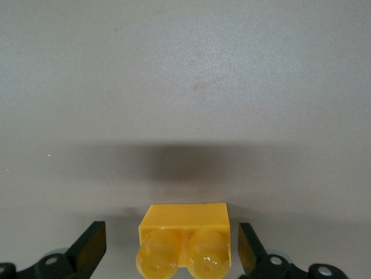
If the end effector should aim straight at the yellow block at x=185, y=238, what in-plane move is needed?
right by 0.9 centimeters, then down by 0.0 centimeters
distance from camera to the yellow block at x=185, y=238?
roughly 14.8 centimeters
